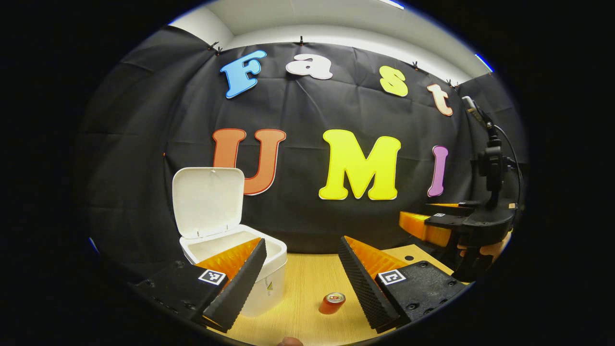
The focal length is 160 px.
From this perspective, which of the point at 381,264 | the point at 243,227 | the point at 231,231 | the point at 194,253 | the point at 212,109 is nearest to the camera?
the point at 381,264

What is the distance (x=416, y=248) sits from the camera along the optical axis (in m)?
0.631

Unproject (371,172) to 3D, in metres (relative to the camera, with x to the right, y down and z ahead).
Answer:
(0.242, -0.014, 0.540)

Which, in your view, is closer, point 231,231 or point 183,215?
point 183,215

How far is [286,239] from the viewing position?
0.573 m

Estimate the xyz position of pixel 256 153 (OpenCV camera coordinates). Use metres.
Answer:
(-0.187, -0.096, 0.546)

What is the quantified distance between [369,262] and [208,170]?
1.028 ft

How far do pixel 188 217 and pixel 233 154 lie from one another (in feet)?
1.200

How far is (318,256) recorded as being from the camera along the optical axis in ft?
2.080

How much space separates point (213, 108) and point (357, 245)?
0.741 metres

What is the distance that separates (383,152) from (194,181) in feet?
1.993

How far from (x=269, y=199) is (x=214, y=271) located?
19.37 inches

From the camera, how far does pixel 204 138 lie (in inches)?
20.52

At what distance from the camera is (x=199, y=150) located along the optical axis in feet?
1.686

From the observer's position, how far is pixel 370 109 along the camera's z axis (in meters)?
0.550

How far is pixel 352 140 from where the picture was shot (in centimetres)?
53.5

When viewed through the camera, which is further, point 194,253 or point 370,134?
point 370,134

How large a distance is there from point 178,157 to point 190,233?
459mm

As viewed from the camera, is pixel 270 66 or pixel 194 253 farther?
pixel 270 66

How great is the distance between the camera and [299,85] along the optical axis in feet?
1.813

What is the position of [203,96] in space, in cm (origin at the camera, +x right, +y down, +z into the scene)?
(-48.6, -42.2, 50.9)

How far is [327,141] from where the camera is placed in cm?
53.4

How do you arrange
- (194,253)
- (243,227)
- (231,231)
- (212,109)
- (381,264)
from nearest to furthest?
(381,264)
(194,253)
(231,231)
(243,227)
(212,109)
